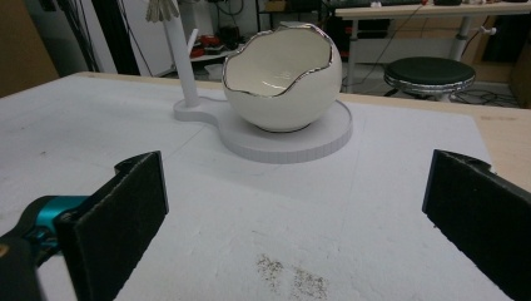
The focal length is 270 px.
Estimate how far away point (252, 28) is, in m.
3.20
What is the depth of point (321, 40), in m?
0.29
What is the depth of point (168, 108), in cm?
42.9
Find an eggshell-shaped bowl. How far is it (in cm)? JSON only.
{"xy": [282, 70], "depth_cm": 33.7}
